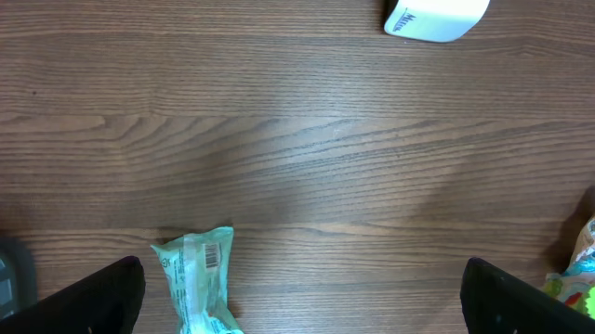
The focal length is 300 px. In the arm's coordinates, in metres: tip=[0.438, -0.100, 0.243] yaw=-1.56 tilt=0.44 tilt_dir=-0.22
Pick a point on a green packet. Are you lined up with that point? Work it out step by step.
Green packet: pixel (192, 255)
Spot straight below the gripper: (274, 191)
Error right in the picture ~ -0.084 m
Error up in the picture ~ -0.063 m
Picture right, in the arm's axes = (cos(yaw), sin(yaw)) = (cos(-1.56), sin(-1.56)) = (0.011, -1.000)
Picture up, in the arm's axes = (-sin(yaw), cos(yaw)) = (1.000, 0.011)
Move = error right * picture right + error up * picture up = -0.084 * (0.011, -1.000) + (-0.063) * (1.000, 0.011) = (-0.064, 0.083) m
New position = tip + move = (0.438, -0.100) + (-0.064, 0.083) = (0.374, -0.017) m
Distance to move = sqrt((-0.064)**2 + 0.083**2) = 0.105 m
Lined up (within 0.02 m)? 0.105 >= 0.02, so no
